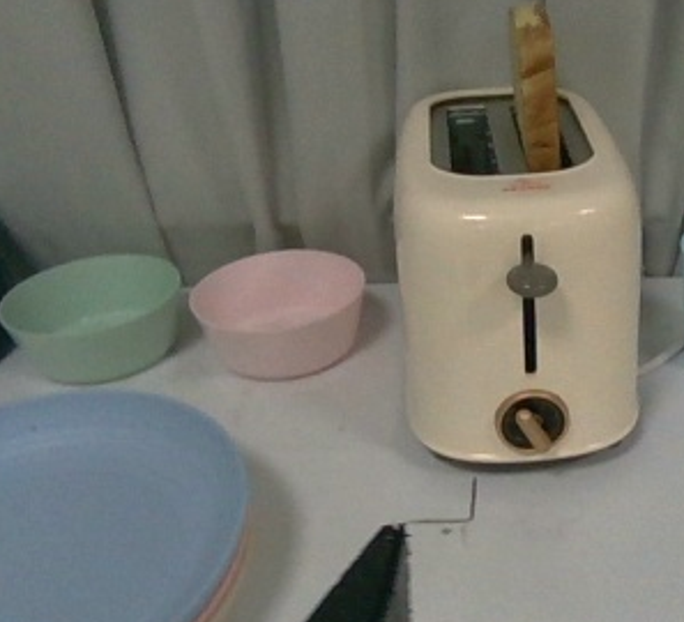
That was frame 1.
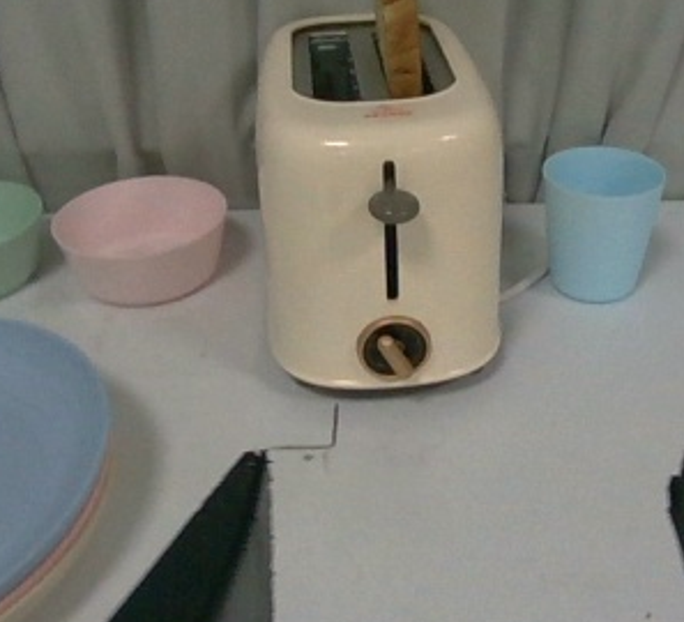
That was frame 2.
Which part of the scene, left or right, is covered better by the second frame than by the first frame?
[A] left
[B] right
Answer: B
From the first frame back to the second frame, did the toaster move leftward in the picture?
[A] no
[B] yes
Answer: B
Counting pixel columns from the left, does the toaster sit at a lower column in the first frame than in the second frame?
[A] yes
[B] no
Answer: B
